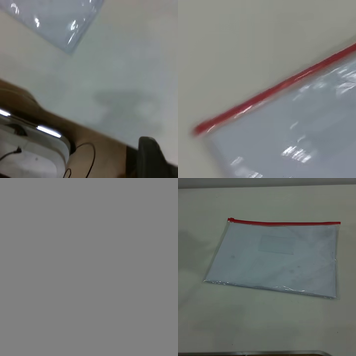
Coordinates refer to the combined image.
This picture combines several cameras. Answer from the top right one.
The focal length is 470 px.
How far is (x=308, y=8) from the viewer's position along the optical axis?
66.6 centimetres

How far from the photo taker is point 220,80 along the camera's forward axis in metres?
0.618

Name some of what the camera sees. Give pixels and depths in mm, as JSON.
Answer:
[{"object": "red zipper", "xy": [296, 76], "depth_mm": 631}, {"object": "bag", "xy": [326, 152], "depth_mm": 608}]

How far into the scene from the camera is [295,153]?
60.3 cm

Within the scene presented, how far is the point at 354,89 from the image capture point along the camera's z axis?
0.641 metres

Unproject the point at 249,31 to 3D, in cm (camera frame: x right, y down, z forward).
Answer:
(-2.4, -7.8, 64.3)

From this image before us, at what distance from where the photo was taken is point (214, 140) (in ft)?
1.951

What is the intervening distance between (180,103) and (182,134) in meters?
0.038

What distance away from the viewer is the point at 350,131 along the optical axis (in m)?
0.621

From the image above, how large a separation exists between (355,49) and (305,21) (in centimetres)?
8.0

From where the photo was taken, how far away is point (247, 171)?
59.0cm

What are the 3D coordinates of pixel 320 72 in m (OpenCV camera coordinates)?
(0.072, -0.022, 0.641)

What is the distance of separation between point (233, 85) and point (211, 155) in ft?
0.301

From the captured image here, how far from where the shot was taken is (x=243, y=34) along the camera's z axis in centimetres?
64.1

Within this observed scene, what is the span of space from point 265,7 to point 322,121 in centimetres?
17.7
